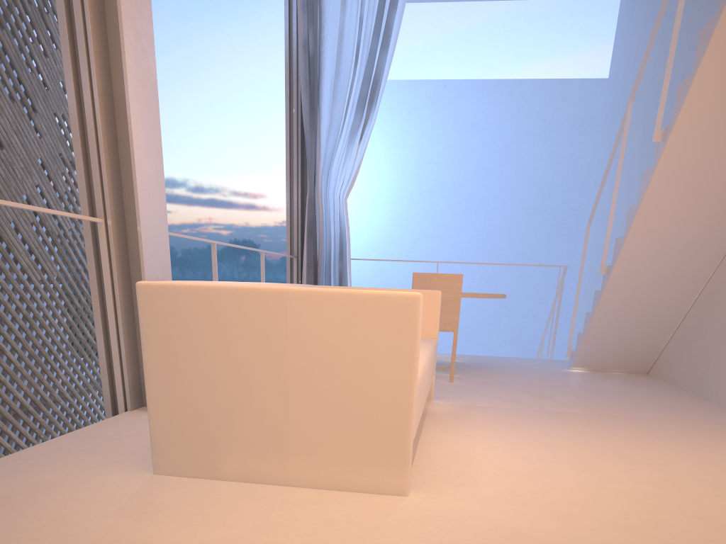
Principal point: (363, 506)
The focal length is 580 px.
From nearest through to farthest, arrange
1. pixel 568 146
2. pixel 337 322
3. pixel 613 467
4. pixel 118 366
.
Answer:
pixel 337 322, pixel 613 467, pixel 118 366, pixel 568 146

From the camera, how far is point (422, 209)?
338 inches

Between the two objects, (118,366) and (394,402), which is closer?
(394,402)

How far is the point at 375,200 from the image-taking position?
28.4 ft

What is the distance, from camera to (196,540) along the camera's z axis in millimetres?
849

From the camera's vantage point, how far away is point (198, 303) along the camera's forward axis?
3.27 feet

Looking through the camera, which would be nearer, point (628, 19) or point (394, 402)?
point (394, 402)

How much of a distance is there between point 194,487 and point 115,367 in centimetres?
74

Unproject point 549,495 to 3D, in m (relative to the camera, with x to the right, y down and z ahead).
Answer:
(0.35, -0.02, 1.10)

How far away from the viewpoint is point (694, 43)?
2.62 meters

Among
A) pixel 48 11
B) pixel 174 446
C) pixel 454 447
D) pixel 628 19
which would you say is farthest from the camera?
pixel 628 19

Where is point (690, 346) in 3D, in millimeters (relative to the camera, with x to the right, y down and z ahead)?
(1324, -649, 2360)

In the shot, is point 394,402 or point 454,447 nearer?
point 394,402

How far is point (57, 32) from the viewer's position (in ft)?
12.1

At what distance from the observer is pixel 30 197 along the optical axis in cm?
352

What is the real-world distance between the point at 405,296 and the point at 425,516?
0.36 meters

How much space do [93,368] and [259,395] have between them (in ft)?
12.8

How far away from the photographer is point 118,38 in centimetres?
138

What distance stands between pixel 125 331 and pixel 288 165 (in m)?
1.97

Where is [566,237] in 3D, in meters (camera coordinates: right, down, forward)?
(2.93, -3.89, 8.43)

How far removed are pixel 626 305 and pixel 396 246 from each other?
714cm

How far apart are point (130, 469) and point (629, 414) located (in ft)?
4.99

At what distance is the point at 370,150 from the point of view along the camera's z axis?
332 inches
